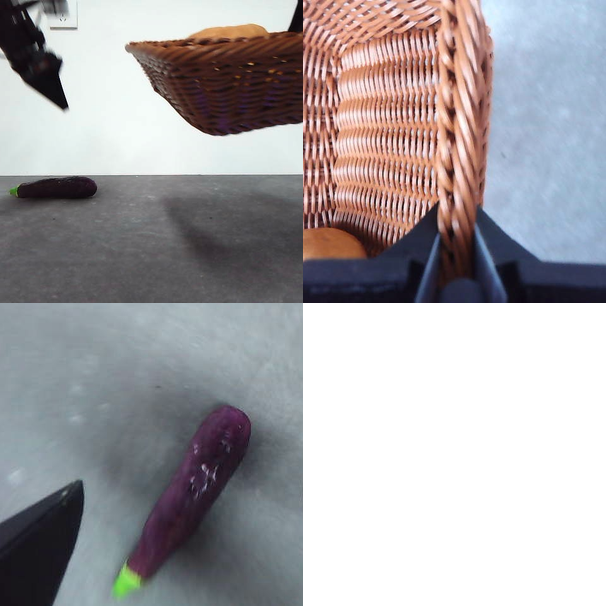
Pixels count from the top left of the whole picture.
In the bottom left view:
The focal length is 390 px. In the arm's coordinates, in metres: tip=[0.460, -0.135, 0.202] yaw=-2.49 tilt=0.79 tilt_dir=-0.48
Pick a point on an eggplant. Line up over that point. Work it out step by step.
Eggplant: pixel (198, 485)
Where the gripper would land: (293, 522)
Error right in the picture ~ -0.061 m
Error up in the picture ~ 0.025 m
Picture right, in the arm's axes = (cos(yaw), sin(yaw)) = (cos(-2.49), sin(-2.49)) = (-0.795, -0.606)
Picture up, in the arm's axes = (-sin(yaw), cos(yaw)) = (0.606, -0.795)
Move = error right * picture right + error up * picture up = -0.061 * (-0.795, -0.606) + 0.025 * (0.606, -0.795) = (0.064, 0.017) m
Target = tip + move = (0.460, -0.135) + (0.064, 0.017) = (0.524, -0.118) m
Distance to move = sqrt(0.064**2 + 0.017**2) = 0.066 m
Lined up to begin with (within 0.02 m)? 0.066 >= 0.02, so no
